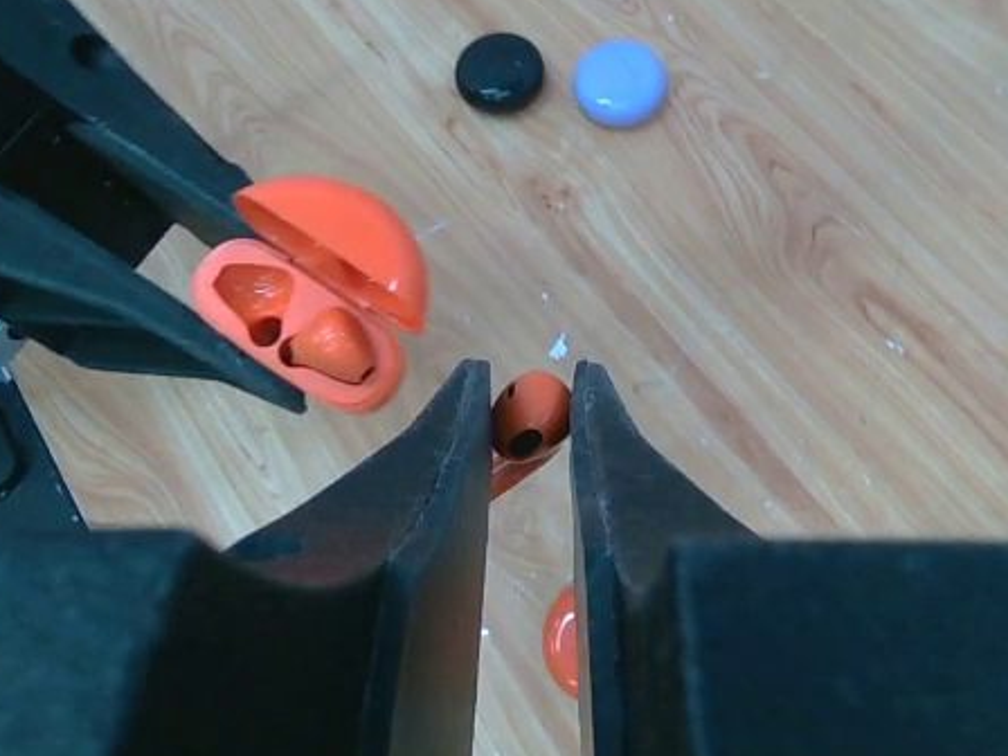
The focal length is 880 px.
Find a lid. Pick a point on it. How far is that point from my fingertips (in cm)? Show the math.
Where the fingertips would meet: at (533, 386), depth ≈ 14.9 cm
Lid: at (340, 232), depth ≈ 17.2 cm
Ahead = object depth - fingertip depth = 17.2 - 14.9 = 2.3 cm
Right of the fingertips ≈ -3.9 cm
Down from the fingertips ≈ -2.7 cm
Straight-line distance = √(ahead² + right² + down²) = √(2.3² + (-3.9)² + (-2.7)²) = 5.3 cm
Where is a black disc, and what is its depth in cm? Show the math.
Pixel: (500, 68)
Edges: (455, 74), (543, 74)
Size in the image = 543 - 455 = 88 px
Real size ≈ 4.8 cm
Depth = focal length · real size / size in the image = 880 · 4.8 / 88 = 48.0 cm
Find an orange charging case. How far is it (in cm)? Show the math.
Pixel: (311, 300)
Edges: (275, 369), (368, 194)
Size in the image = √((368 - 275)² + (369 - 194)²) = 198 px
Real size ≈ 4.1 cm
Depth = focal length · real size / size in the image = 880 · 4.1 / 198 = 18.2 cm
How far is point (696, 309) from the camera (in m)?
0.430
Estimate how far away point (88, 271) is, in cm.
18.3
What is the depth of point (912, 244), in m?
0.437
